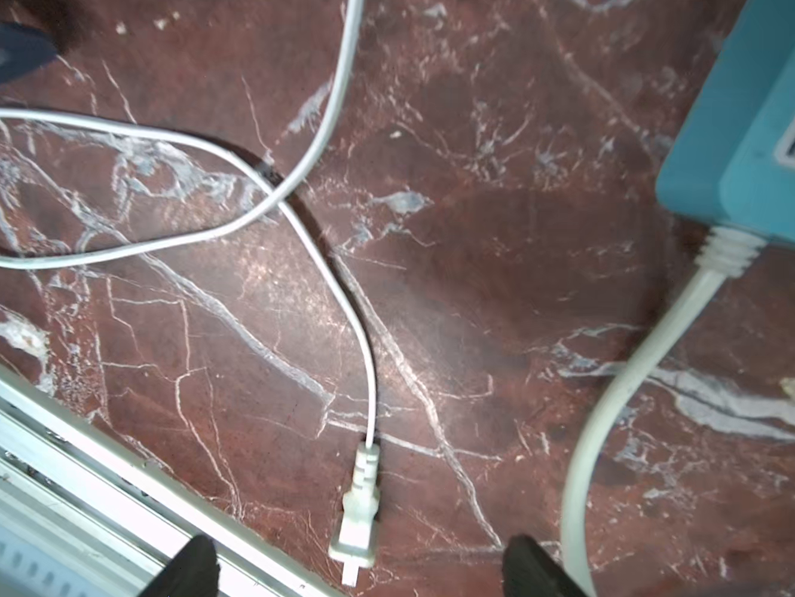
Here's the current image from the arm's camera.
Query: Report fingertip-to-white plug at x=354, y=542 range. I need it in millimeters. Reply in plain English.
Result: Around 81 millimeters to the white plug at x=354, y=542.
